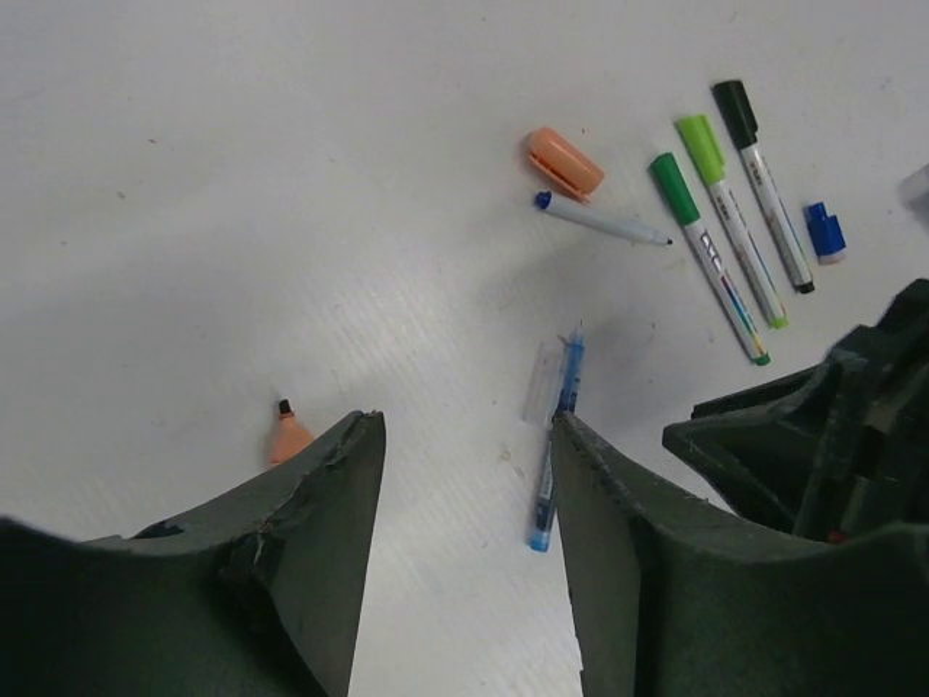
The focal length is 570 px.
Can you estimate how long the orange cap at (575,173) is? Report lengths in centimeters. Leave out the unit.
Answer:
4.2
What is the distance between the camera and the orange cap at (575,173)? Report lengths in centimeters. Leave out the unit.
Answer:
28.8
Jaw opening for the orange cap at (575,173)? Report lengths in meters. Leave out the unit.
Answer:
0.018
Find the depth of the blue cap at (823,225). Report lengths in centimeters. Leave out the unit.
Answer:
35.7
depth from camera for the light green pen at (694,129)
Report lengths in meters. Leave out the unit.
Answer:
0.324
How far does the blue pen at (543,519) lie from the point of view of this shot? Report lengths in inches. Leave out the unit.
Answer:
11.8
